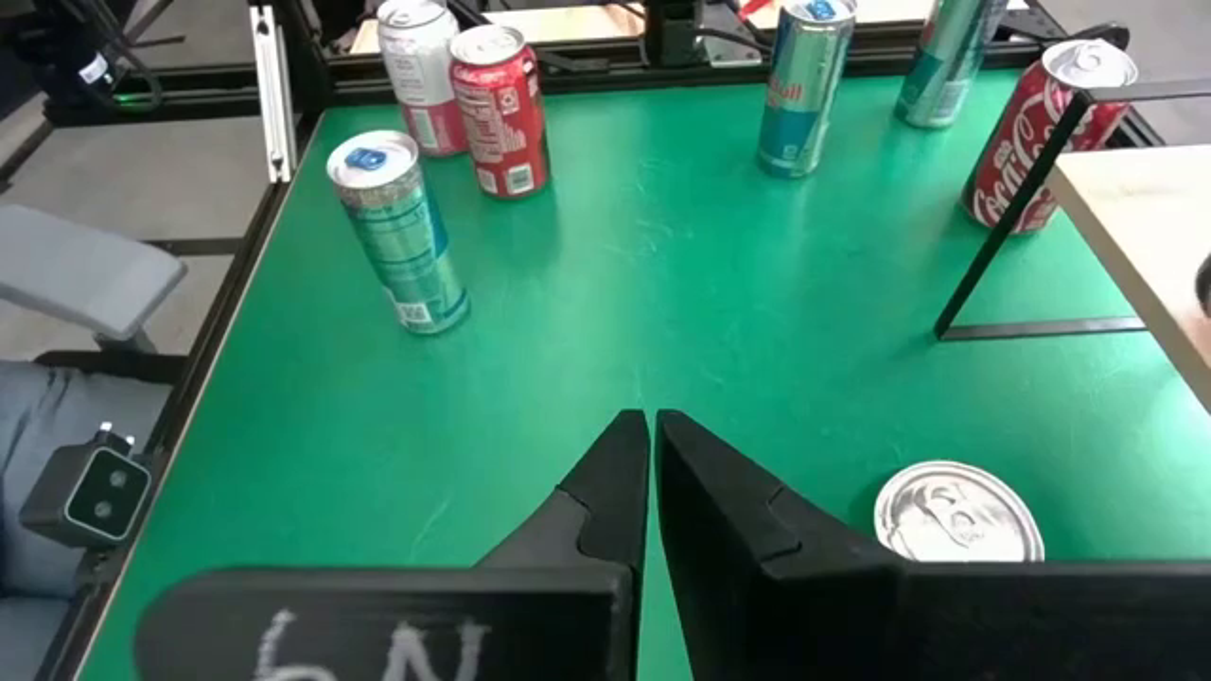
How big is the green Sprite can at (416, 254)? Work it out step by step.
True size: about 13.8 cm
Endpoints: (361, 135), (449, 326)
Size in the image = sqrt((449 - 361)^2 + (326 - 135)^2) = 210 px
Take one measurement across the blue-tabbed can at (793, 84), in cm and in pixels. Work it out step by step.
True size: about 5.0 cm
Endpoints: (770, 81), (835, 92)
Size in the image = sqrt((835 - 770)^2 + (92 - 81)^2) = 66 px
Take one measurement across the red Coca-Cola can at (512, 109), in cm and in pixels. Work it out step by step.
True size: about 5.8 cm
Endpoints: (464, 116), (540, 105)
Size in the image = sqrt((540 - 464)^2 + (116 - 105)^2) = 77 px
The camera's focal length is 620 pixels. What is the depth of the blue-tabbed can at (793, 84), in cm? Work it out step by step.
Distance = focal length * true size / size in the image = 620 * 5.0 / 66 = 47.0 cm
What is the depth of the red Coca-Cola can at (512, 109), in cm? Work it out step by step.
Distance = focal length * true size / size in the image = 620 * 5.8 / 77 = 46.7 cm
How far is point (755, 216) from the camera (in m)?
0.494
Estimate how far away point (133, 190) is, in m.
1.884
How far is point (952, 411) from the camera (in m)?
0.379
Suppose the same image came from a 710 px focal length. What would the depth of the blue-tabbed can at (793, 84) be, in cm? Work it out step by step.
Distance = focal length * true size / size in the image = 710 * 5.0 / 66 = 53.8 cm
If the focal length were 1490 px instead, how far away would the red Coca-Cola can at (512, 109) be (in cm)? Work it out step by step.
Distance = focal length * true size / size in the image = 1490 * 5.8 / 77 = 112.2 cm
